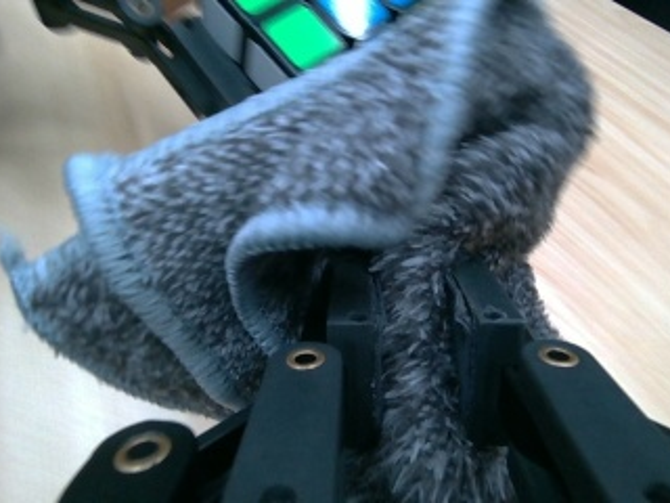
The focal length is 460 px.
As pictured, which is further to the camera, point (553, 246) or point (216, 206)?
point (553, 246)

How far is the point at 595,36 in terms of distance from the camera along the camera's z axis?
1.350 ft

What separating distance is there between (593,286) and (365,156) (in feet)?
0.654

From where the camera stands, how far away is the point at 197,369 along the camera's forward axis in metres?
0.085

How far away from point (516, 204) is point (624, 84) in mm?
365

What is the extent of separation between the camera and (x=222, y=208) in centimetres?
8.0

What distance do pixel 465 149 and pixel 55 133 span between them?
0.277 m

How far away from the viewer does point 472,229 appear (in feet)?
0.273

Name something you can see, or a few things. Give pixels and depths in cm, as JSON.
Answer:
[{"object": "grey fuzzy cloth", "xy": [344, 189], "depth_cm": 7.7}]

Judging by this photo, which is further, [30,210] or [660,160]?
[660,160]

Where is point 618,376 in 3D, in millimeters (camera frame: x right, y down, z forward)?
(128, 56, 195)

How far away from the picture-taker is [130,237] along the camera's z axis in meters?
0.080

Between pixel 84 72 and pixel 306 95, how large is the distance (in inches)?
12.01

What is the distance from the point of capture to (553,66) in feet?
0.282

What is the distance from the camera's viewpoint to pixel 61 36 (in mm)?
348

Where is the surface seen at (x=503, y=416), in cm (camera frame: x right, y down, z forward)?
(2.7, 2.7, 7.2)

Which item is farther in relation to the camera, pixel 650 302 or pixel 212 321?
pixel 650 302

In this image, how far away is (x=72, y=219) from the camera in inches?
9.40
